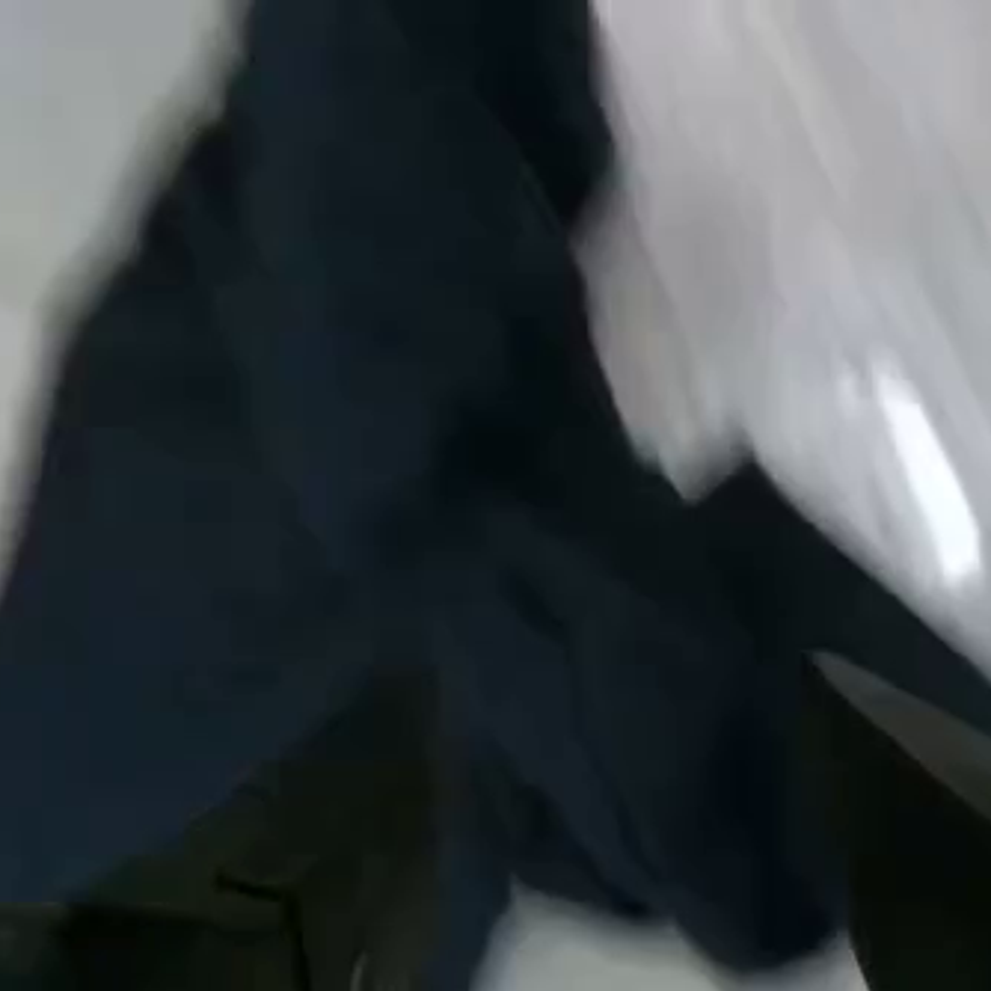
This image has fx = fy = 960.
the garment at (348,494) offset from the fingertips along pointing direction = 14.2 cm
the garment side relative to gripper (left/right) = Left
